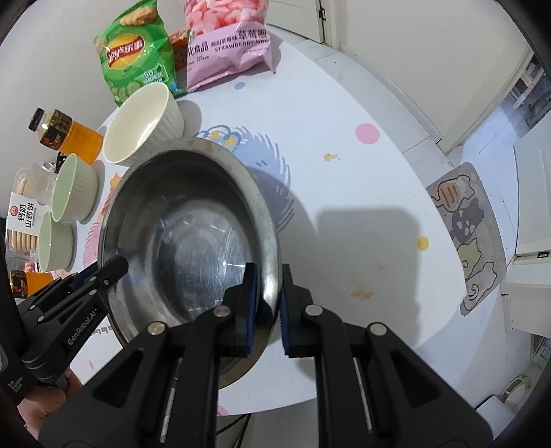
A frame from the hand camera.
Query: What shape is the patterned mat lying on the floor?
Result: Roughly rectangular with rounded corners
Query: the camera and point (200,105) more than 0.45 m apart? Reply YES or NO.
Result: NO
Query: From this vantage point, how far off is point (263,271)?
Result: 0.103 m
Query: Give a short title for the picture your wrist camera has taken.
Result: Gripper at a Metal Bowl
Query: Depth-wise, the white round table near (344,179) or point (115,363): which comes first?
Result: point (115,363)
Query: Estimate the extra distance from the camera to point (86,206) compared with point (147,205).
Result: 0.074 m
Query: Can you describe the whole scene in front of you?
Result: Black gripper fingers are at a shiny metal bowl, which is tilted over a white table with colourful printed designs. Pale cups, snack bags and a bottle with an orange label are gathered along one side of the table. Beyond it are a tiled floor with a patterned mat and a pale wall.
